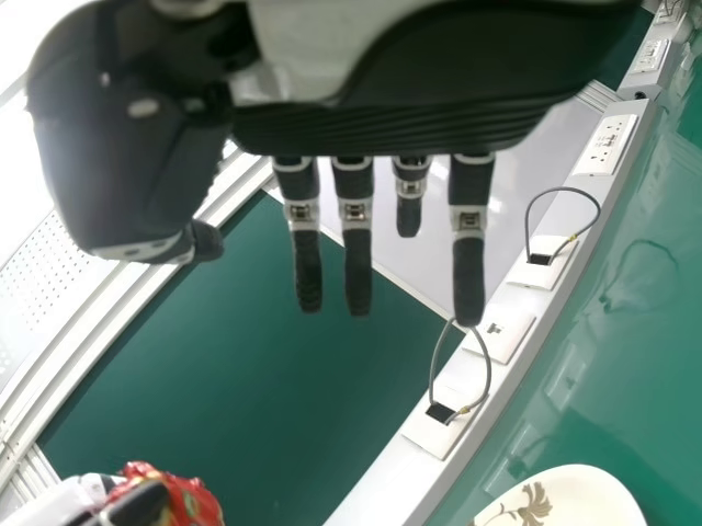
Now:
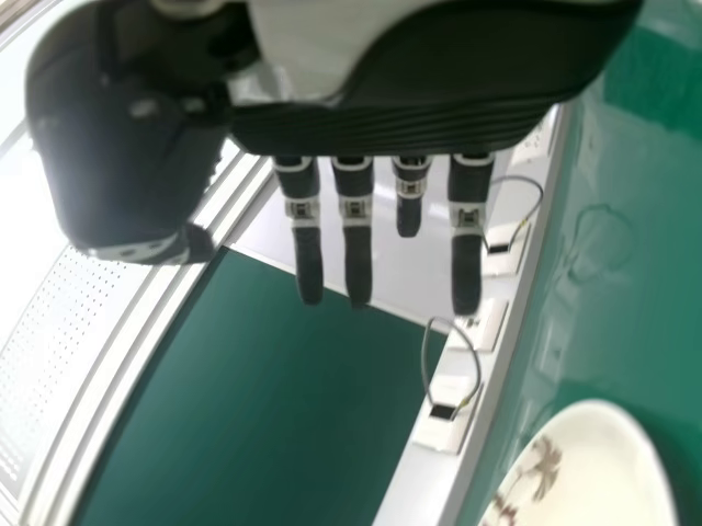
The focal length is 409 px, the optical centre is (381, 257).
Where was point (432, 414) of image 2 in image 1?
[428, 412]
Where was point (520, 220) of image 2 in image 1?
[569, 235]
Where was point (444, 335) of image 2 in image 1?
[463, 334]
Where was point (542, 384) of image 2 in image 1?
[547, 410]
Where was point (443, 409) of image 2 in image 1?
[441, 410]
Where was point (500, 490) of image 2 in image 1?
[477, 519]
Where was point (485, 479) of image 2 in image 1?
[464, 491]
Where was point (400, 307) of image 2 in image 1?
[424, 294]
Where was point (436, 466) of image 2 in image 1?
[418, 464]
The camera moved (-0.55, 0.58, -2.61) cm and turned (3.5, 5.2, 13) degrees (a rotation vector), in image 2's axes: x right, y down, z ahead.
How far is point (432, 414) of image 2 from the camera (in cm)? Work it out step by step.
Same point in image 1: (428, 412)
Lens distortion: too large to triangulate
Depth by eye ≈ 54.9 cm
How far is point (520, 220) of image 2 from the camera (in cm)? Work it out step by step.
Same point in image 1: (569, 235)
Lens distortion: too large to triangulate
Depth by eye ≈ 66.0 cm
